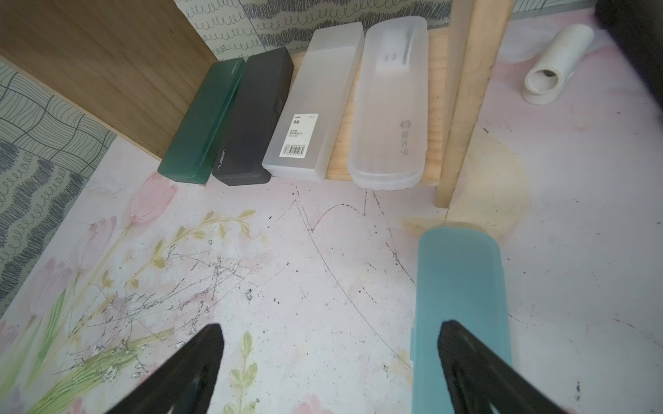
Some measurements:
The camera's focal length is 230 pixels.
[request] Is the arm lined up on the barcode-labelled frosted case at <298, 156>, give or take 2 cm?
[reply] No.
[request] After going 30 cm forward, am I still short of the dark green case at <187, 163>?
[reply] No.
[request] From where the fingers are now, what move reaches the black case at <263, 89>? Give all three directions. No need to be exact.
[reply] Left by 9 cm / up by 8 cm / forward by 28 cm.
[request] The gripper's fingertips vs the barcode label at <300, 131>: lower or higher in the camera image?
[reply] Lower.
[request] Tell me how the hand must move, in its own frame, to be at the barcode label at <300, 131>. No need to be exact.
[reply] Left by 3 cm / up by 4 cm / forward by 20 cm.
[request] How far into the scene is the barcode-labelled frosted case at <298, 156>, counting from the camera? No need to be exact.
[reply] 25 cm.
